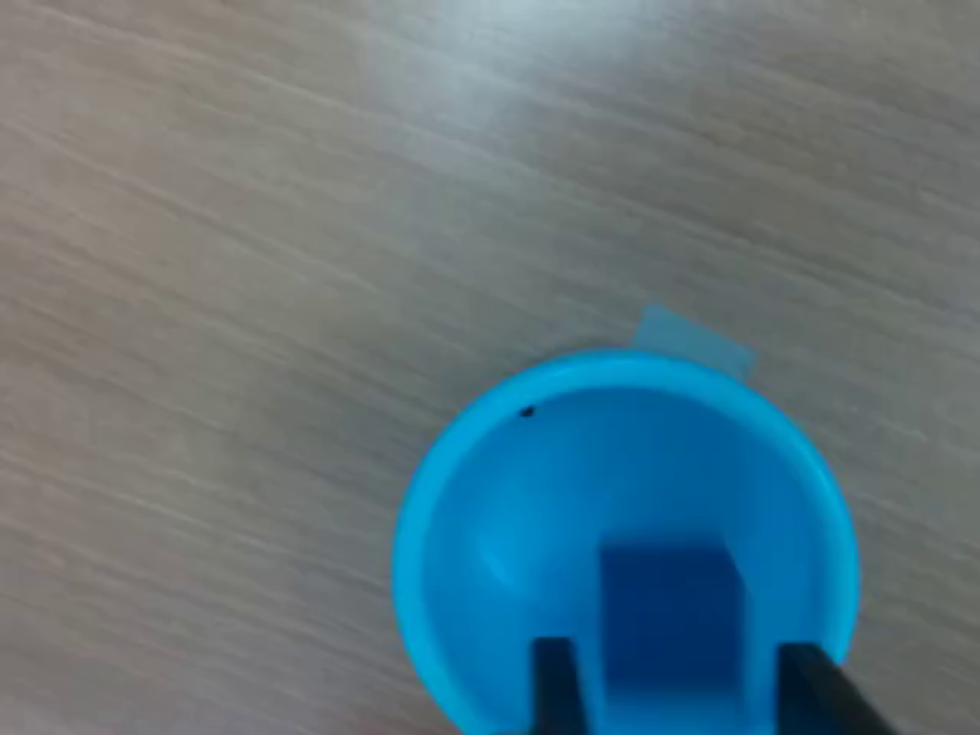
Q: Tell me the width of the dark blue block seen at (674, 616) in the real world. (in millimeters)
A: Something like 36 mm.
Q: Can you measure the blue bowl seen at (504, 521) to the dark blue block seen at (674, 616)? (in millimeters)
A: It comes to 56 mm.
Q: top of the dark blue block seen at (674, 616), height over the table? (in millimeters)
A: Its top is 54 mm up.
